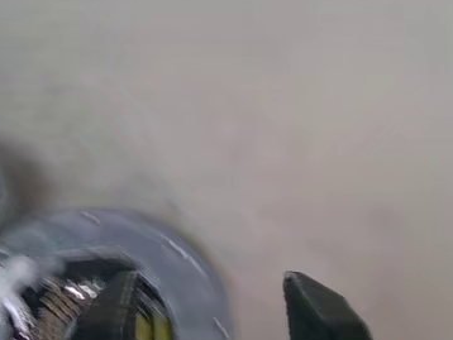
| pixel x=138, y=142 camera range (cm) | 20.5 |
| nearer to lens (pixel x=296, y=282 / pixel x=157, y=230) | pixel x=296, y=282 |
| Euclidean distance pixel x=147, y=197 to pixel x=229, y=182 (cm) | 3.2 |
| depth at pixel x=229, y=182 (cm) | 19.3 |
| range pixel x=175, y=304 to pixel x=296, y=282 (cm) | 6.7 |
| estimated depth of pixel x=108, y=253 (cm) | 15.9 |
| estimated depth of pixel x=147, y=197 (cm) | 18.9 |
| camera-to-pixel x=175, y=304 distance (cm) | 15.3 |
